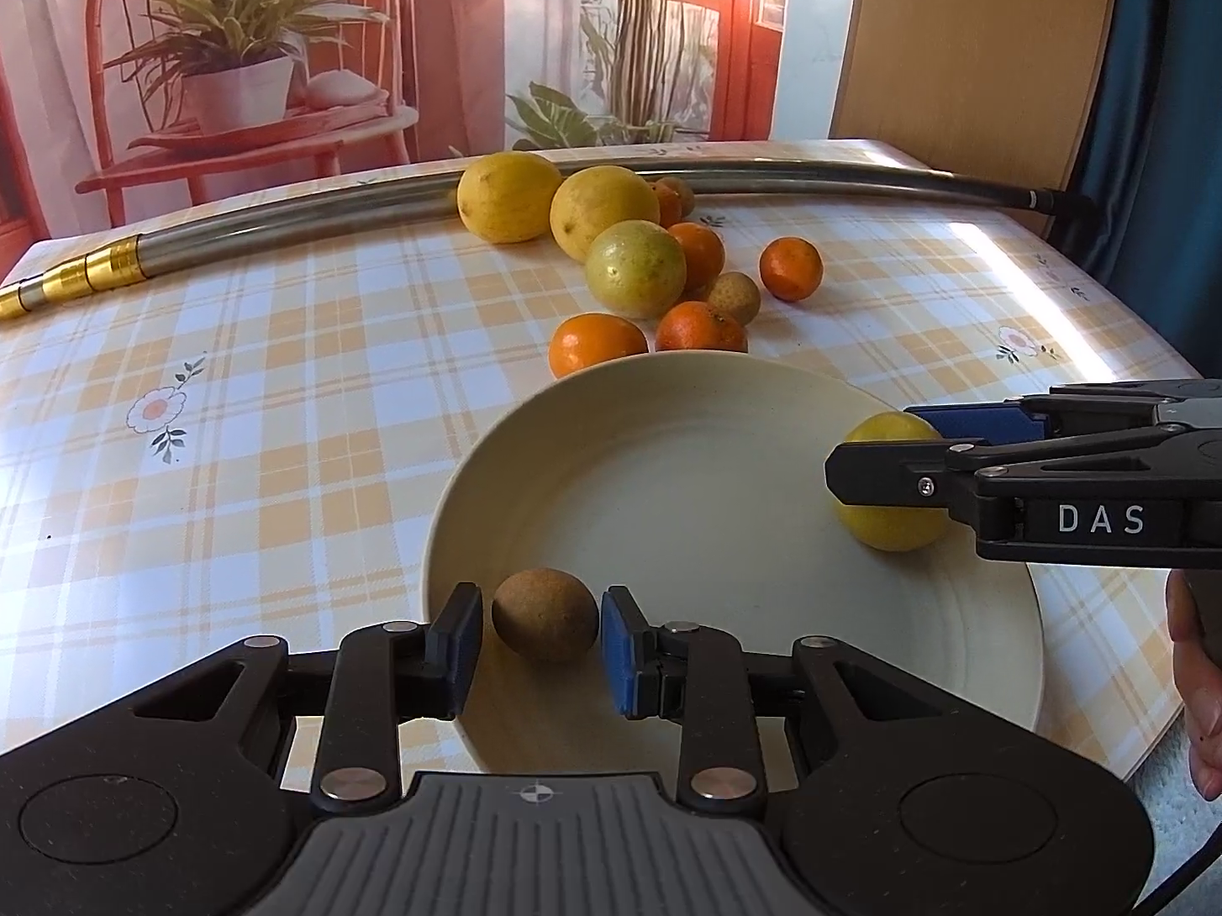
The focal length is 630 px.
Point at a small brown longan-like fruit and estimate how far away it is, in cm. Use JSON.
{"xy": [546, 614], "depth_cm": 15.1}
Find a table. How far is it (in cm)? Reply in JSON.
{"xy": [214, 419], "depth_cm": 24.8}
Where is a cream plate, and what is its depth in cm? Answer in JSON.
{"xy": [685, 470], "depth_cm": 22.2}
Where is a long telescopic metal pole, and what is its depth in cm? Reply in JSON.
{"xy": [313, 226], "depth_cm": 35.2}
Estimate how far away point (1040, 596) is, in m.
0.185
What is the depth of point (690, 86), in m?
0.723
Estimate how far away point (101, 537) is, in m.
0.201
